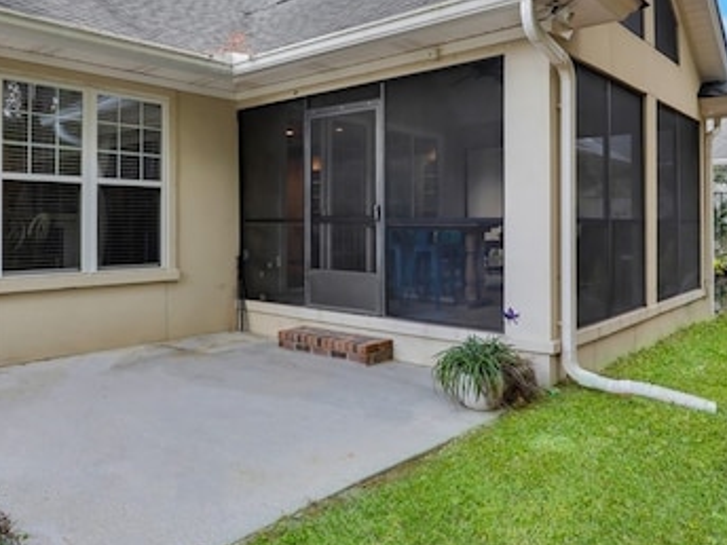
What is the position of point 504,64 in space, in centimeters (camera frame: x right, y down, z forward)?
(121, -187, 569)

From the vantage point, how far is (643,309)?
25.6 feet

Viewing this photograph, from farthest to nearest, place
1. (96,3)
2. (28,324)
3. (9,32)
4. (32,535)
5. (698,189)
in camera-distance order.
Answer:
1. (698,189)
2. (96,3)
3. (28,324)
4. (9,32)
5. (32,535)

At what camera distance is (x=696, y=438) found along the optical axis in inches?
188

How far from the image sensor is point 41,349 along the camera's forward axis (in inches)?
231

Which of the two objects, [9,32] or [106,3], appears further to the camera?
[106,3]

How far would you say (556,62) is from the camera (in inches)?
213

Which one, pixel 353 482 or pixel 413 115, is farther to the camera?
pixel 413 115

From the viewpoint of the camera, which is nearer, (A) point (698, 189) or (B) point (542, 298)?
(B) point (542, 298)

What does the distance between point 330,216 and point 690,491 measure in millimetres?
4130

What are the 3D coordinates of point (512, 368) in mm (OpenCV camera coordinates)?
(1121, 729, 5329)

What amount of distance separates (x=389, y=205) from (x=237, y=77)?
2325 millimetres

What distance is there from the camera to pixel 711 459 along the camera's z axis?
14.4 feet

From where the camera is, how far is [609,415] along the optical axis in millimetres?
5151

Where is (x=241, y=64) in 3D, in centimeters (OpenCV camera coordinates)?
(-136, -234, 663)

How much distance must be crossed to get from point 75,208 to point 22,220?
580mm

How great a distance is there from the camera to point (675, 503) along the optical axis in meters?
3.70

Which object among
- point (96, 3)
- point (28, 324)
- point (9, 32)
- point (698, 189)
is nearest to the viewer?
point (9, 32)

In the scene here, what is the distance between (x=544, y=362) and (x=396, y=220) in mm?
1857

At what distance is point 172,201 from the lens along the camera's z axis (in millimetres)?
6945

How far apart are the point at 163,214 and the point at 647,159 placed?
570 centimetres

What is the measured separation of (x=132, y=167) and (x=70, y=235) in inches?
41.1

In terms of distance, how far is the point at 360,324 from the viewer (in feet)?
22.3
